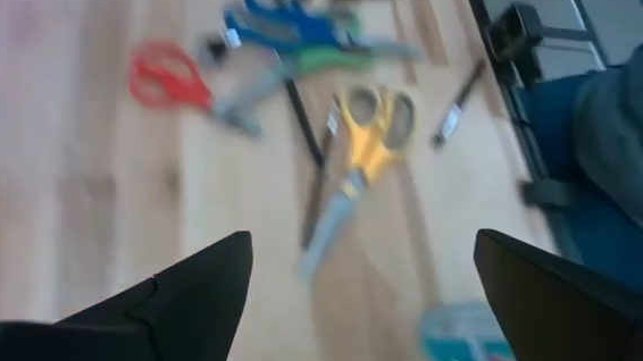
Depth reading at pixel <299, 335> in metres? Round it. 0.26 m
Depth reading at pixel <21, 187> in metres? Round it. 0.26 m
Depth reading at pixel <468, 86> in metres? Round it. 0.38 m
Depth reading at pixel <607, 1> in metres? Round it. 2.07 m
